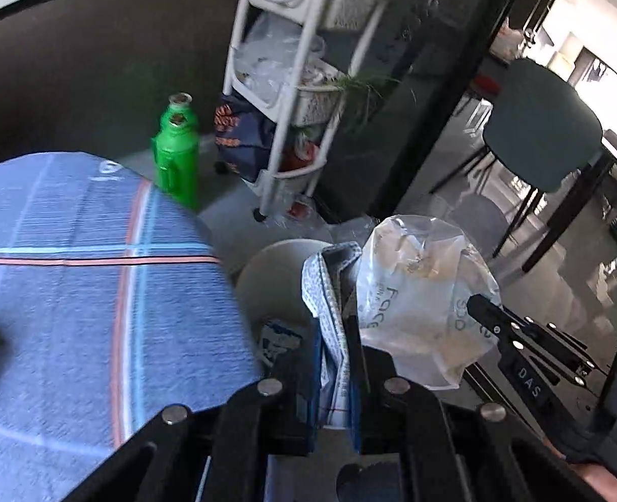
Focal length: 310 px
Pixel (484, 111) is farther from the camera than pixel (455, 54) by 2.346 m.
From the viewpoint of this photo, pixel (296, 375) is 0.088 m away.
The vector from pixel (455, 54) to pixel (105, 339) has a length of 0.794 m.
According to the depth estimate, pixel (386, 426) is 0.068 m from the camera.
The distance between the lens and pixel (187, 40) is 0.833 m.
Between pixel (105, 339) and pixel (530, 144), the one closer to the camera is pixel (105, 339).
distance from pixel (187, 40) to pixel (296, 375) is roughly 1.143 m
